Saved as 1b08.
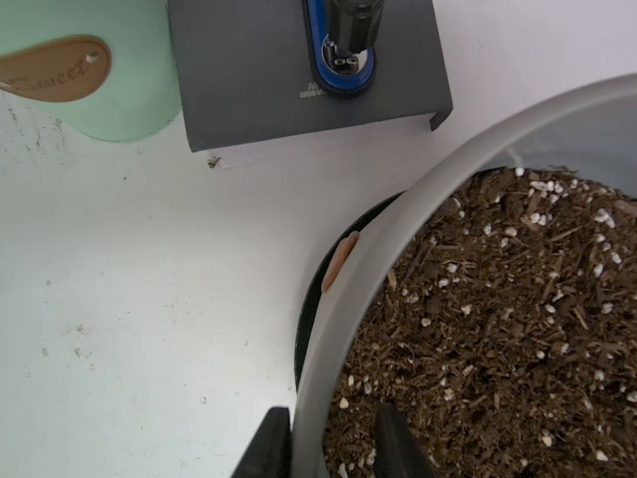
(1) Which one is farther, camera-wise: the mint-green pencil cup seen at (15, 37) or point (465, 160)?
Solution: Farther: the mint-green pencil cup seen at (15, 37)
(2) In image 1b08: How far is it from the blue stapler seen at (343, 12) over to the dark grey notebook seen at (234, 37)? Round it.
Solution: 9 centimeters
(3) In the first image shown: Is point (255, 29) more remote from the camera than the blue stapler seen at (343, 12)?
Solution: Yes.
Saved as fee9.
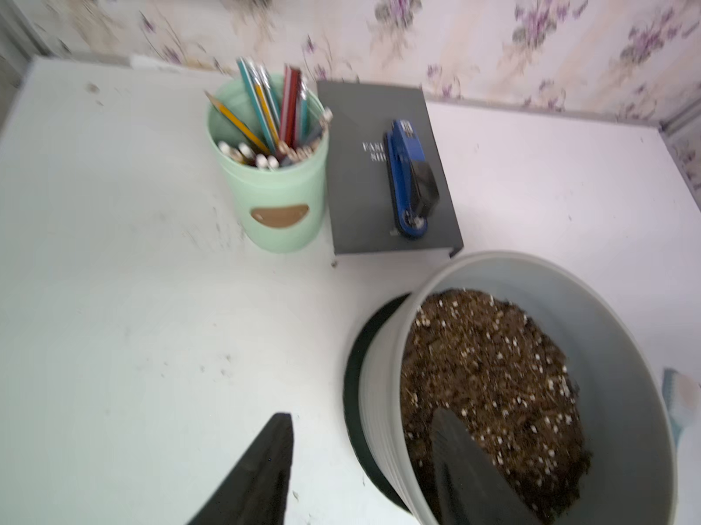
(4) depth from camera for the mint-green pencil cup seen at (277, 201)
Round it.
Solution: About 28 centimeters.
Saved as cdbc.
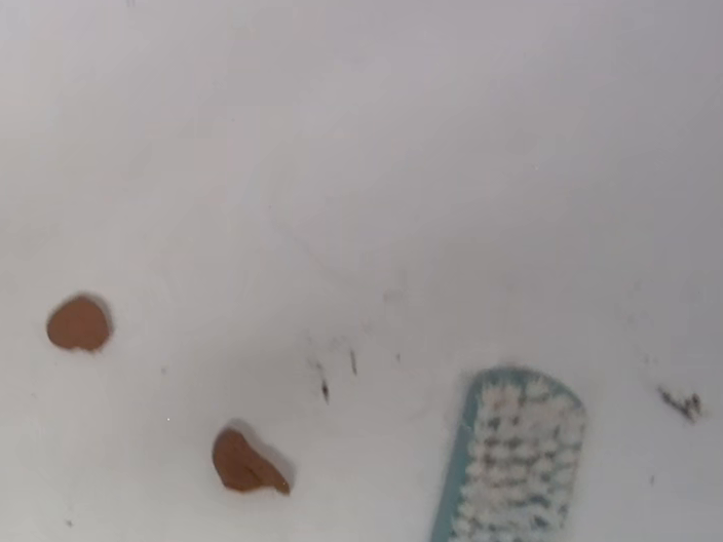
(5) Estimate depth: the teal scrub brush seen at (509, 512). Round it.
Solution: Somewhere near 23 centimeters.
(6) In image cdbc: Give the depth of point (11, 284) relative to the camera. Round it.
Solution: Estimated at 24 centimeters.
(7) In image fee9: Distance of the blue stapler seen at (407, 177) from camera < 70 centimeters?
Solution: Yes.
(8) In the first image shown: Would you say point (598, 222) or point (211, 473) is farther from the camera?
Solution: That's point (211, 473).
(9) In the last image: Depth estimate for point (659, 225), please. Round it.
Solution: 27 centimeters, roughly.
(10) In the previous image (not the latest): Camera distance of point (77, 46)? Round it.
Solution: It's 47 centimeters away.
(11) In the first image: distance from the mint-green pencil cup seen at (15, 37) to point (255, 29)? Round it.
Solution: Straight line: 12 centimeters.
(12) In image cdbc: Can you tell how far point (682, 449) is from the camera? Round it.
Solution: About 24 centimeters from the camera.
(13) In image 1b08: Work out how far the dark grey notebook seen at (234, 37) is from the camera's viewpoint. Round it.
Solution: Around 22 centimeters.
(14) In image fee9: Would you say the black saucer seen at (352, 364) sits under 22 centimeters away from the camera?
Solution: No.
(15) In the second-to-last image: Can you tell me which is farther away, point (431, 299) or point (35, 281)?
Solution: Point (35, 281) is further away.
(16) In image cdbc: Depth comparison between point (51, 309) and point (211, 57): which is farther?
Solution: Point (211, 57), I'd say.
